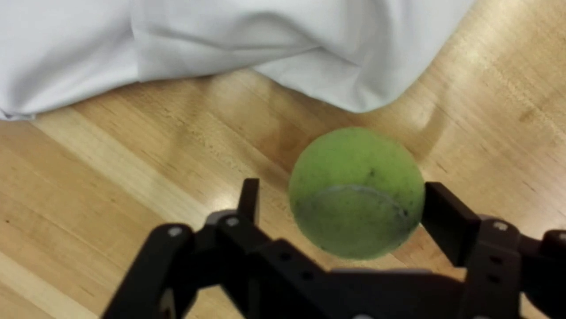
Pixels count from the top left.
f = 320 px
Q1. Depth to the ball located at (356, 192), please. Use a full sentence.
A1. The depth of the ball located at (356, 192) is 126 mm.

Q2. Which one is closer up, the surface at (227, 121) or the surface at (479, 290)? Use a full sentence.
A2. Comparing the surface at (227, 121) and the surface at (479, 290), the smaller distance from the camera belongs to the surface at (479, 290).

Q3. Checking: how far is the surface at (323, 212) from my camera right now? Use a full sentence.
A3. Relative to the camera, the surface at (323, 212) sits at a depth of 134 mm.

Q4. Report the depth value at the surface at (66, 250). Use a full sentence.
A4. In camera coordinates, the surface at (66, 250) has a depth of 232 mm.

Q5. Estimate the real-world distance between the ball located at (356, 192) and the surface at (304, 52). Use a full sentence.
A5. The distance of the ball located at (356, 192) from the surface at (304, 52) is about 76 mm.

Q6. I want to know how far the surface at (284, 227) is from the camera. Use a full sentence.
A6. The distance between the lens and the surface at (284, 227) is 210 mm.

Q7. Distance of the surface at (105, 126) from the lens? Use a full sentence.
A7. Along the camera's viewing axis, the surface at (105, 126) is 200 mm out.

